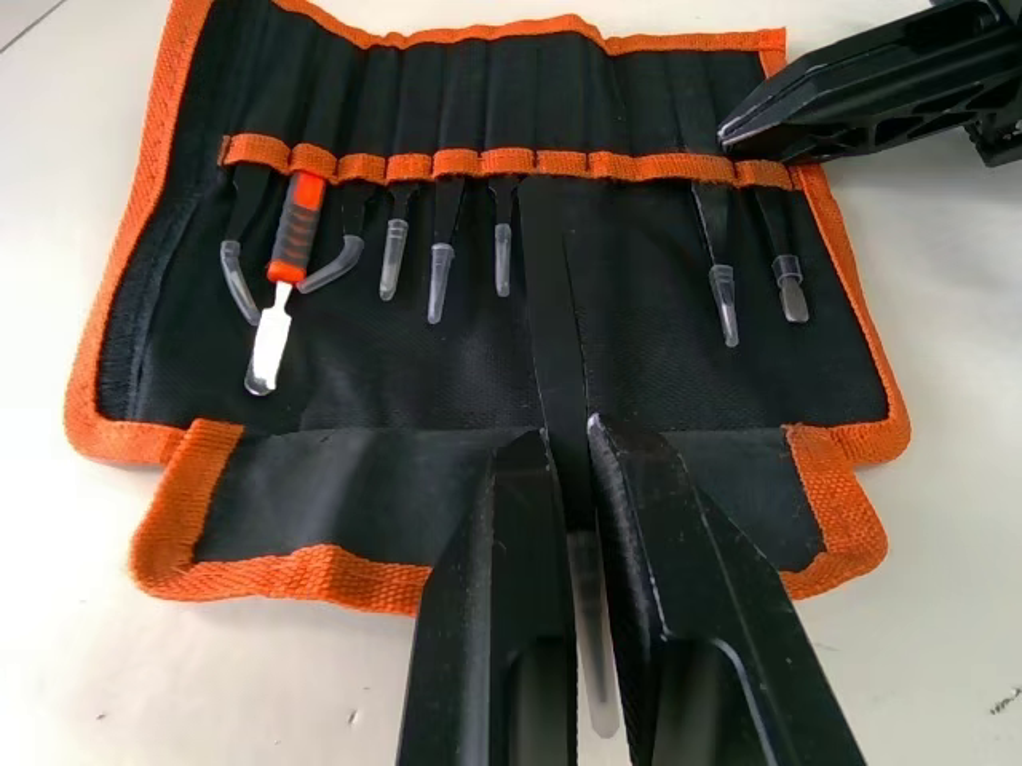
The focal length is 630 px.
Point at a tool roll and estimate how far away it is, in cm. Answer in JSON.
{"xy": [551, 142], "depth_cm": 19.9}
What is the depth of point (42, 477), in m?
0.141
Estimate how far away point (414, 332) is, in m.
0.170
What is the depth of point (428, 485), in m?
0.135
